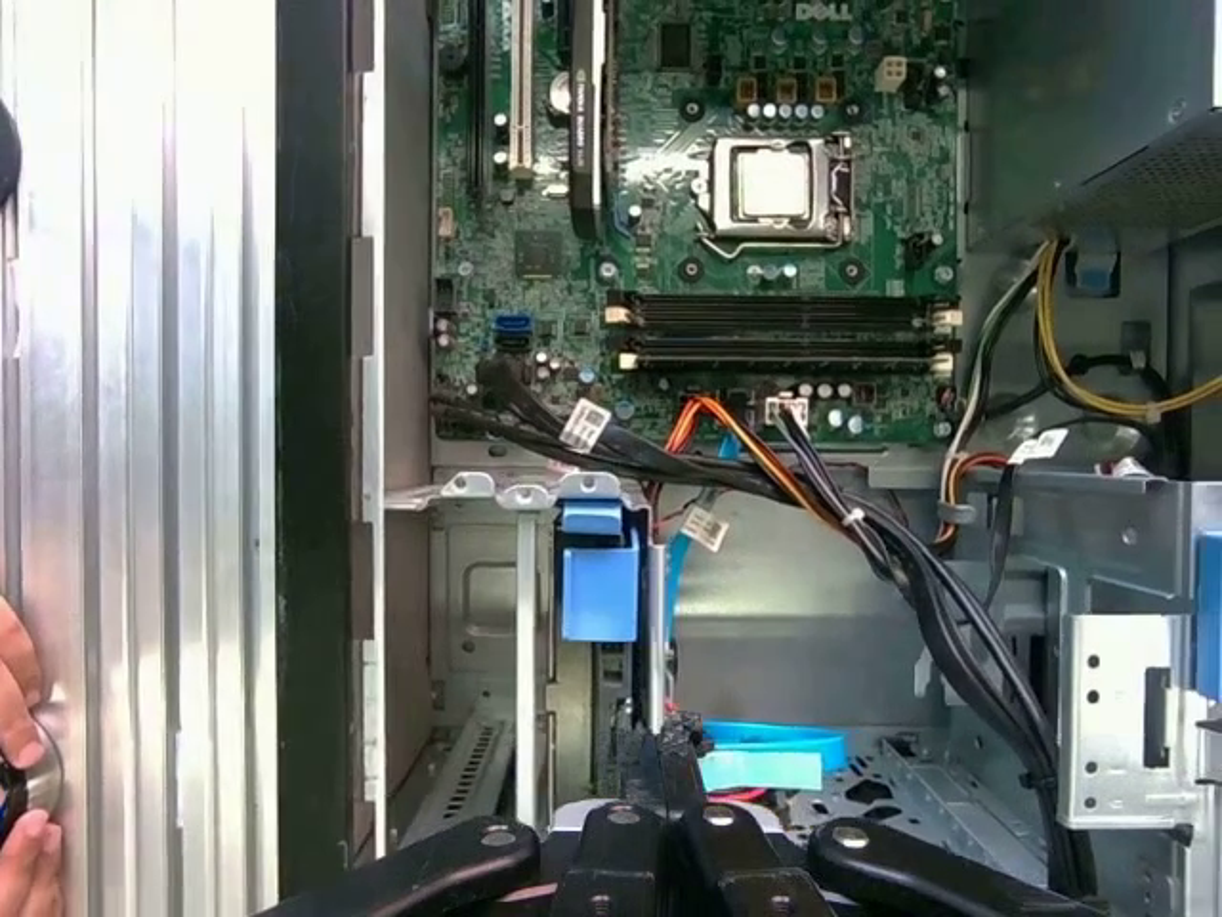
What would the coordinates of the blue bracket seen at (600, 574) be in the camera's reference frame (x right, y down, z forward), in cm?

(-0.3, 3.0, 21.4)

